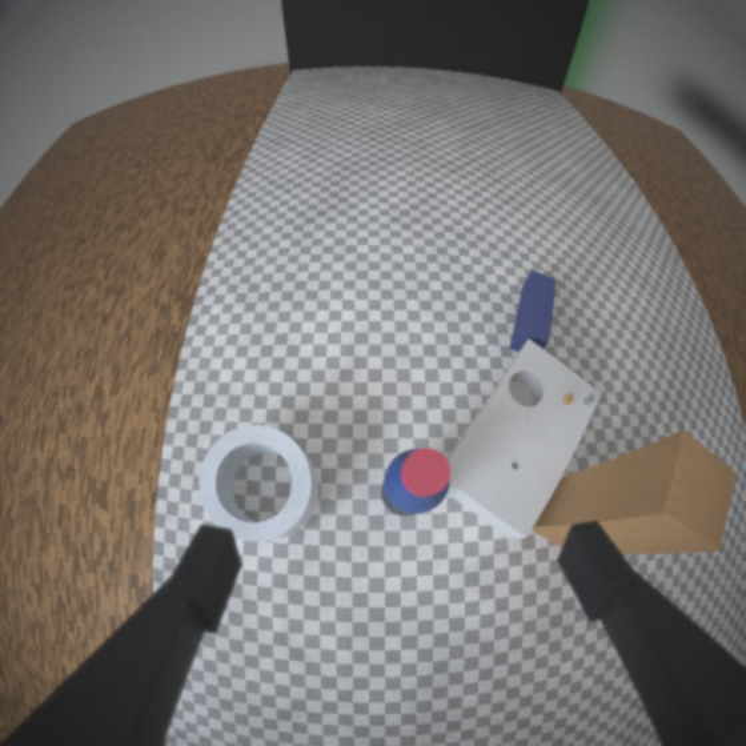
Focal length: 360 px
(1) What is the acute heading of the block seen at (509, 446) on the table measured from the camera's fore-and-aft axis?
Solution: About 38 degrees
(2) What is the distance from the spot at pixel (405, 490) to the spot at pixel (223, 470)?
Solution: About 194 mm
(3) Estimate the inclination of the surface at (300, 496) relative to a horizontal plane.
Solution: About 1 degree
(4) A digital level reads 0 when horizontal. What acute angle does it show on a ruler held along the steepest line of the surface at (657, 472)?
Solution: About 90 degrees
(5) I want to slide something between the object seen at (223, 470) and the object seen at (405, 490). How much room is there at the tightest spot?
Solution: About 64 mm
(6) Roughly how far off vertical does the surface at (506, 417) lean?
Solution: About 90 degrees
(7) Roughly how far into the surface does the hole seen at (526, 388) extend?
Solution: About 28 mm
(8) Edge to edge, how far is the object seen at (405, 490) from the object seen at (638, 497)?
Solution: About 113 mm
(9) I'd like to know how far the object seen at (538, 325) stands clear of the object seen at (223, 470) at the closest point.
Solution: About 269 mm
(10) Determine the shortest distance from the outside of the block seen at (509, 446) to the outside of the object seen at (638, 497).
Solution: About 5 mm
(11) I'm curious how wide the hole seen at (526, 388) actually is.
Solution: About 40 mm
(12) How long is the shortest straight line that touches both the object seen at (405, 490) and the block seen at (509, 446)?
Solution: About 4 mm
